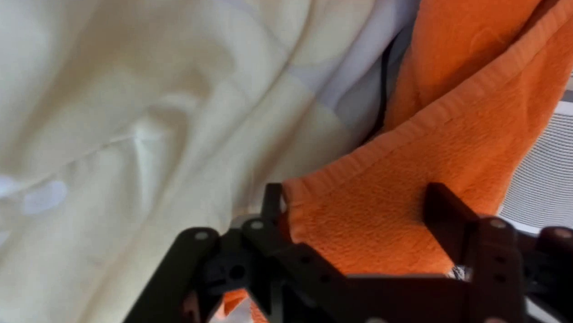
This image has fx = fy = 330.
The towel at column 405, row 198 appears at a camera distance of 16.3 cm.
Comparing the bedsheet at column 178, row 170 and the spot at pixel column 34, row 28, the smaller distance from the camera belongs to the spot at pixel column 34, row 28.
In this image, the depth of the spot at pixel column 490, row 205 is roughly 18.9 cm.
